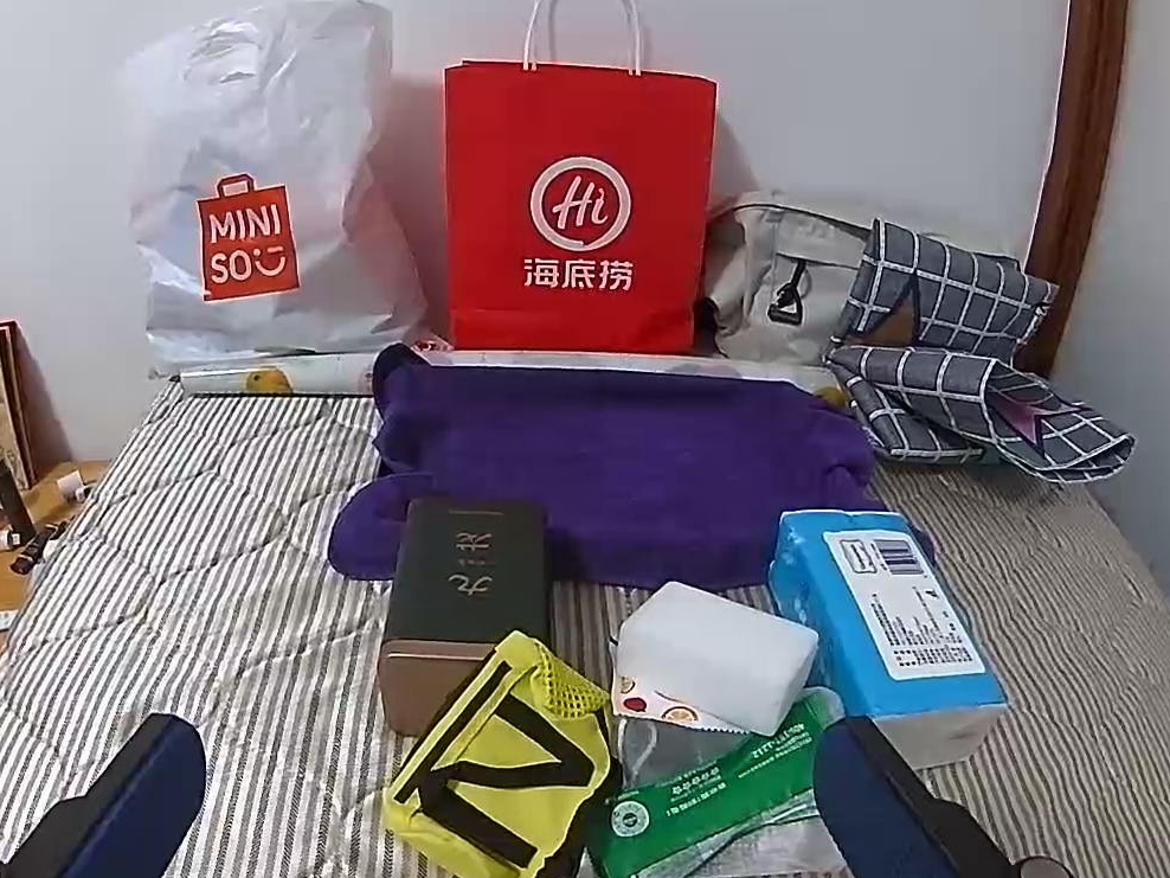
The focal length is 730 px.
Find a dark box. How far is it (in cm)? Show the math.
Pixel: (474, 575)
Opposite edges: (386, 615), (548, 623)
Size in the image = sqrt((548 - 386)^2 + (623 - 615)^2) = 162 px
Real size: about 7.7 cm
Distance = focal length * real size / size in the image = 730 * 7.7 / 162 = 34.7 cm
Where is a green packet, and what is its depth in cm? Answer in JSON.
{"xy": [657, 831], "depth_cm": 29.1}
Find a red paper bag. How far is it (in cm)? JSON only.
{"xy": [572, 167], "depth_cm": 56.0}
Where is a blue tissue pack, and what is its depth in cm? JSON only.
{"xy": [901, 654], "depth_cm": 32.5}
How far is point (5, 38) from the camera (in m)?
0.519
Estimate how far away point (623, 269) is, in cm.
61.7
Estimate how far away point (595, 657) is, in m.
0.406
